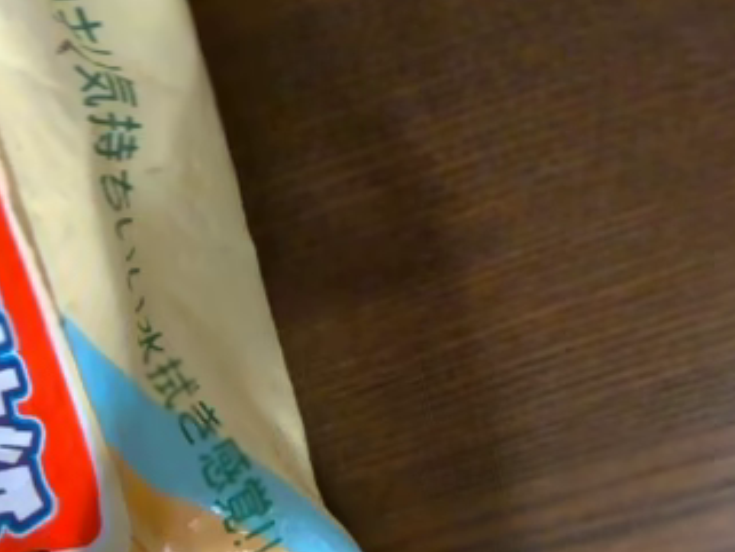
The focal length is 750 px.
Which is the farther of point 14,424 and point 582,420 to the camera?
point 582,420

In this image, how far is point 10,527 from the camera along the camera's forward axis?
0.105 meters

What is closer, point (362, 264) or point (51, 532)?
point (51, 532)

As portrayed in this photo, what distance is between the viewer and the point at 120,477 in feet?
0.327

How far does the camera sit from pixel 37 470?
10.4 centimetres

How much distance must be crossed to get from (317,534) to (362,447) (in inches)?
1.56

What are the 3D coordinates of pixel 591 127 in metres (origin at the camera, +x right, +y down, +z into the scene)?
(0.042, -0.028, 0.137)

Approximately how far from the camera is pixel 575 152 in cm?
13.8

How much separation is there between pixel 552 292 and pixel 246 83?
0.070 metres

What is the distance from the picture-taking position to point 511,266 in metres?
0.142

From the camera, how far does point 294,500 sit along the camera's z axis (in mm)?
110

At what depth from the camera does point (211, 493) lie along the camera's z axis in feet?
0.332

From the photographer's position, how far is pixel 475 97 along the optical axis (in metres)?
0.138

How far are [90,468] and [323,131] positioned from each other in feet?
0.238

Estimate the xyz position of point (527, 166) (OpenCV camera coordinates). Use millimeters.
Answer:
(30, -20, 139)

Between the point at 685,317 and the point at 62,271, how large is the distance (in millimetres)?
110

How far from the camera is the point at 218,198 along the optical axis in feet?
0.383

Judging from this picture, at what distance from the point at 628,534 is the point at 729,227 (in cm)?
6.5

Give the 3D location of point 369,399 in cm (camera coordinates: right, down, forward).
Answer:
(0.1, 2.5, 14.8)
